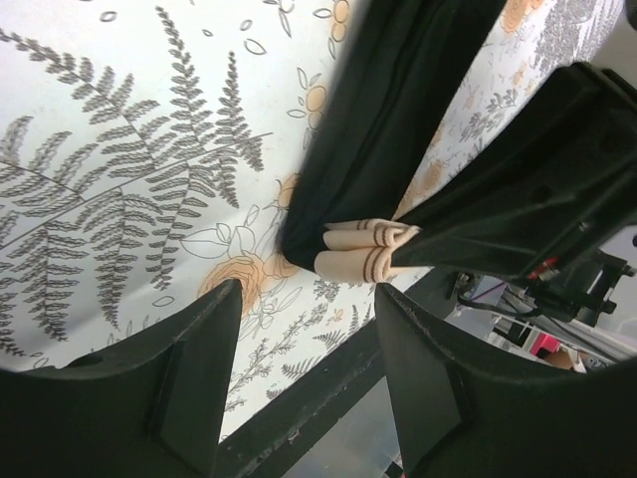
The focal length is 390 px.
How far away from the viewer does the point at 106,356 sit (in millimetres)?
78

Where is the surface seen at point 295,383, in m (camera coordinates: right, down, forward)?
(-0.011, 0.102, 0.282)

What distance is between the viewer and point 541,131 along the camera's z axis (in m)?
0.182

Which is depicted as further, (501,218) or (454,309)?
(454,309)

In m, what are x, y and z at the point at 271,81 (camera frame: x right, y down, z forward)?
(-0.015, -0.063, 0.153)

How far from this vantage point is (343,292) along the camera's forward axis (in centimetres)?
27.6

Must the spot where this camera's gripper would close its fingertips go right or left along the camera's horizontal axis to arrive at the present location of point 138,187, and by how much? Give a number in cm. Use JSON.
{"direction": "left", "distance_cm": 5.7}

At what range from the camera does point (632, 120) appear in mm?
158

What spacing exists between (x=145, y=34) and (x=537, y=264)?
0.211m

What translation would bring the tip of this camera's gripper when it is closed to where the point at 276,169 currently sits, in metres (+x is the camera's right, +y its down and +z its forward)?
(-0.014, -0.051, 0.026)

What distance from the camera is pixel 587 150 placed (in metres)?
0.166

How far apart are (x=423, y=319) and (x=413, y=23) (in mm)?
147

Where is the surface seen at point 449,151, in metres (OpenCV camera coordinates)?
(0.109, -0.071, 0.305)

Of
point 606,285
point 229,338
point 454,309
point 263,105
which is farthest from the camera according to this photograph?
point 454,309

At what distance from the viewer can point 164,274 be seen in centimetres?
15.5

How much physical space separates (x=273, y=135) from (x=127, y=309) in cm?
9.1

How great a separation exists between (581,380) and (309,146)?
0.522 feet

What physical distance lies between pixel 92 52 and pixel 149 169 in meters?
0.038

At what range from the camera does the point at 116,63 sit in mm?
111

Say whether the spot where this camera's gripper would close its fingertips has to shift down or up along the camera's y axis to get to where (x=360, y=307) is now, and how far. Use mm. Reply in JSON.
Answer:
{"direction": "down", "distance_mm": 33}

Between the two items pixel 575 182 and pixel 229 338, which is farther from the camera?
pixel 575 182

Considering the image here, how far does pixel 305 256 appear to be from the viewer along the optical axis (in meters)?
0.205

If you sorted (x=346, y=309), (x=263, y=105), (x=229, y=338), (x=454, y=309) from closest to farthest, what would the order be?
1. (x=229, y=338)
2. (x=263, y=105)
3. (x=346, y=309)
4. (x=454, y=309)

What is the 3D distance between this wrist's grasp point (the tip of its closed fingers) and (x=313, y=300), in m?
0.102

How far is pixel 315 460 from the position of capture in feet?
1.277

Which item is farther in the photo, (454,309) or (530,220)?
(454,309)

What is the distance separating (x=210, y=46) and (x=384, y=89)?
0.093 metres
